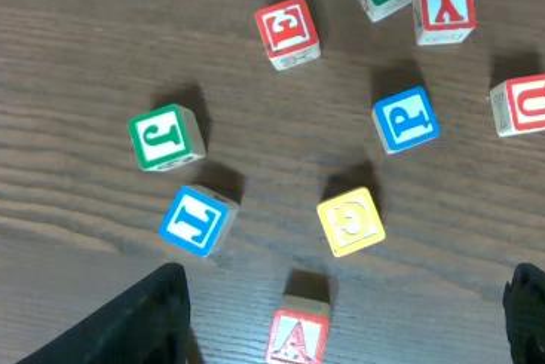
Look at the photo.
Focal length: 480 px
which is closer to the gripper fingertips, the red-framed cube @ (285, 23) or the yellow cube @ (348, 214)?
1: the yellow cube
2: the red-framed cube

1

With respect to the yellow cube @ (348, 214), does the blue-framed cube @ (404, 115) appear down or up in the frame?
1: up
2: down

1

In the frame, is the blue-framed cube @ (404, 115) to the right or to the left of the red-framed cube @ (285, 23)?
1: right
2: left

1

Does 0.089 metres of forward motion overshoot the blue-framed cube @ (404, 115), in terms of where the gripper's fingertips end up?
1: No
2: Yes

1

